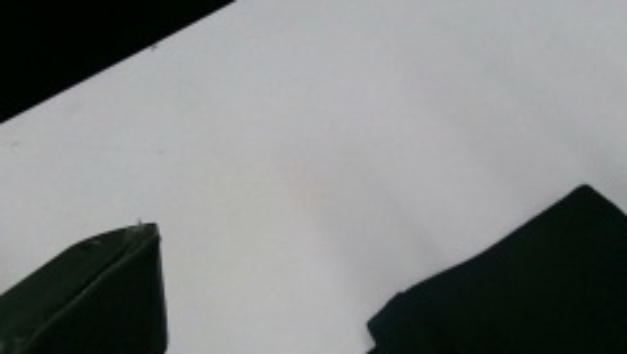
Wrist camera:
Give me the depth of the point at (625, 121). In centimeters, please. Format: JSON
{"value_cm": 21.4}
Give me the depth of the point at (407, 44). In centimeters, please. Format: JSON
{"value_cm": 27.1}
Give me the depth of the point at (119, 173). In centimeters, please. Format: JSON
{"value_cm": 27.5}
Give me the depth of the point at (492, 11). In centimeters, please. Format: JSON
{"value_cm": 26.8}
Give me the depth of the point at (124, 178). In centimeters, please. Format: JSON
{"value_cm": 27.3}
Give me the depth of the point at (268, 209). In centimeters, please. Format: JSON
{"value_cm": 23.9}
